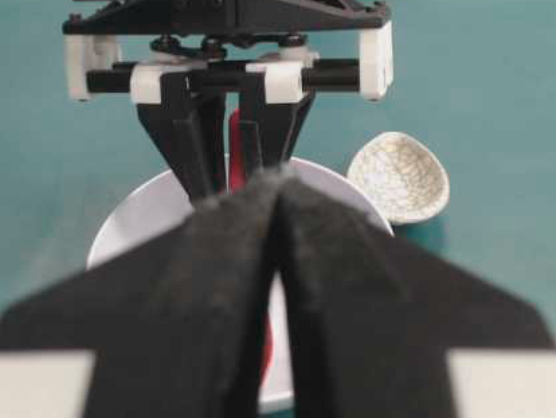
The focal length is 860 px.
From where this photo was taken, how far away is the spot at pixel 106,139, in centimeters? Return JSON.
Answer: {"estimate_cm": 60.6}
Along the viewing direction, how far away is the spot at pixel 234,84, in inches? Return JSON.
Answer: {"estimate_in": 13.9}
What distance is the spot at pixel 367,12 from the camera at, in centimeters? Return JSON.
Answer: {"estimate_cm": 35.0}
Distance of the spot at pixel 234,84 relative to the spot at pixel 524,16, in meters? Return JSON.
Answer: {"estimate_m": 0.457}
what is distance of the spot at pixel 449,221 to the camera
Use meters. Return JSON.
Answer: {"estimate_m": 0.547}
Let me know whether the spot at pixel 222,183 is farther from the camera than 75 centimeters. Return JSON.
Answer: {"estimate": false}
